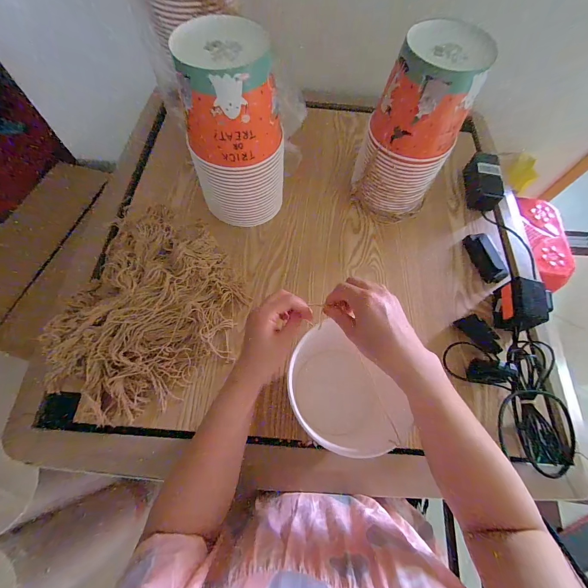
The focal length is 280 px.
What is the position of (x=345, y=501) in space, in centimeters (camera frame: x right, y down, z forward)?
(7.3, 29.1, 39.7)

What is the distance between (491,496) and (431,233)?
479mm

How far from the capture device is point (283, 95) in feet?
2.156

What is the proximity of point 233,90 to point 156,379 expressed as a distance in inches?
16.88

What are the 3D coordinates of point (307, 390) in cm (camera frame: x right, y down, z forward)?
(2.2, 15.7, 46.0)

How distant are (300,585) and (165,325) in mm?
362

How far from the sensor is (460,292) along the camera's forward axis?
1.812ft

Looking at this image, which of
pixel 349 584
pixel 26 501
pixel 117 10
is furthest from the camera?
pixel 117 10

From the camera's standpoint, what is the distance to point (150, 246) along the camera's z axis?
0.511m

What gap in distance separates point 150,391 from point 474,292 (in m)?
0.607

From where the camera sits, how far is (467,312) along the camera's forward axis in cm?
52.8

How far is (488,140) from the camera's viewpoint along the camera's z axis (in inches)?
31.48

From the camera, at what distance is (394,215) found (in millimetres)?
610

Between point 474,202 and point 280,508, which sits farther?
point 474,202

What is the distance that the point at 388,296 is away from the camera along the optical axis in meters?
0.302

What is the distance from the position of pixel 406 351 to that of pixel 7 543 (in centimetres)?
77.8

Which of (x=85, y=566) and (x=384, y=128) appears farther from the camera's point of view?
(x=85, y=566)

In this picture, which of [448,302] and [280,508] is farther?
[448,302]

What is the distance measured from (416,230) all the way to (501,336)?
25.9cm

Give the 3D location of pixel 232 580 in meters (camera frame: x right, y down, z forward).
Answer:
(-0.056, 0.259, 0.256)

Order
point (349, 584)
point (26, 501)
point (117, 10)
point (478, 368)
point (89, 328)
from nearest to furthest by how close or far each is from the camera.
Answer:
point (349, 584)
point (89, 328)
point (478, 368)
point (26, 501)
point (117, 10)

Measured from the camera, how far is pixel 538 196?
3.977ft

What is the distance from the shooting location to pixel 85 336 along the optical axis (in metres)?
0.425
